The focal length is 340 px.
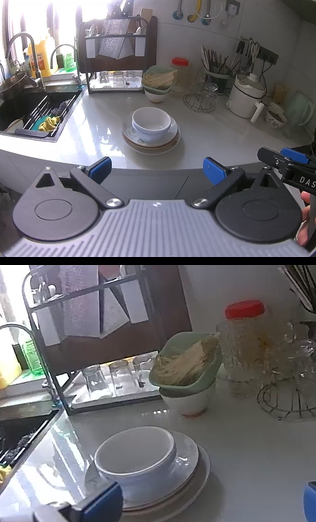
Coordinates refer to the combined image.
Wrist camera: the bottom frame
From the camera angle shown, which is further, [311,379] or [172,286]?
[172,286]

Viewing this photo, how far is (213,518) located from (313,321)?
45.1cm

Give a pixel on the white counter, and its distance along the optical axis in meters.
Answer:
(301, 461), 0.485 meters

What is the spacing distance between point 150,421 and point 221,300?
1.122 feet

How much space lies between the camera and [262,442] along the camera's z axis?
558 mm

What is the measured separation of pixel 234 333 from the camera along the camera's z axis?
0.716 m

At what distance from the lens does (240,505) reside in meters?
0.447

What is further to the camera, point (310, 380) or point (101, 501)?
point (310, 380)

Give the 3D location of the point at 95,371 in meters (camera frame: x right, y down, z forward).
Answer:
(-0.163, -0.057, 0.880)

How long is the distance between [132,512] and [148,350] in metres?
0.447

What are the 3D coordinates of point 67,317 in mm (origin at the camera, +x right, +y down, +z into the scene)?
(-212, -173, 754)

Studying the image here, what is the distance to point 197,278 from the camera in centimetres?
79.5

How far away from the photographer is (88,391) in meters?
0.903

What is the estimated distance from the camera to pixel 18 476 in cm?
67.5

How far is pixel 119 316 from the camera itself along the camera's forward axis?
0.744 metres

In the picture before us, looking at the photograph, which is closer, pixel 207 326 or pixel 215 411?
pixel 215 411

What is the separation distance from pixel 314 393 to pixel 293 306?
0.243 meters

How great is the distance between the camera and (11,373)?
1.136 m
